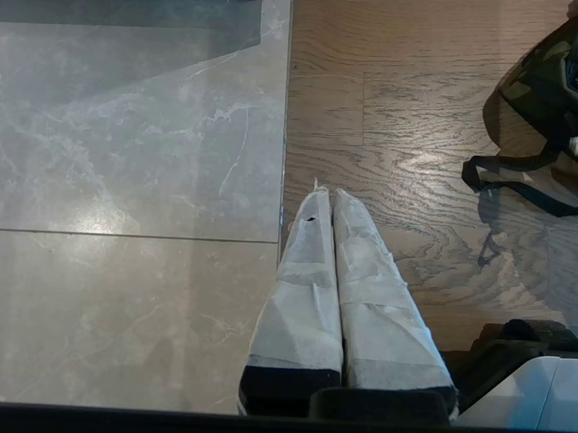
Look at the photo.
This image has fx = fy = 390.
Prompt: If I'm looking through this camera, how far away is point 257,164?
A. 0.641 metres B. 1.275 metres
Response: A. 0.641 metres

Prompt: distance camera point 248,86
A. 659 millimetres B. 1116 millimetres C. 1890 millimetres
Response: A. 659 millimetres

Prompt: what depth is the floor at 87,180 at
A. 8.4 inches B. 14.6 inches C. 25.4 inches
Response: C. 25.4 inches

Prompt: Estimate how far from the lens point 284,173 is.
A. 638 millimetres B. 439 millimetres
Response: A. 638 millimetres

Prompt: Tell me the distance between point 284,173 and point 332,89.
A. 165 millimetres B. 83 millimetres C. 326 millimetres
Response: A. 165 millimetres

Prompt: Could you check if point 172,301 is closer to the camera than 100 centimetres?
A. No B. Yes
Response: B. Yes

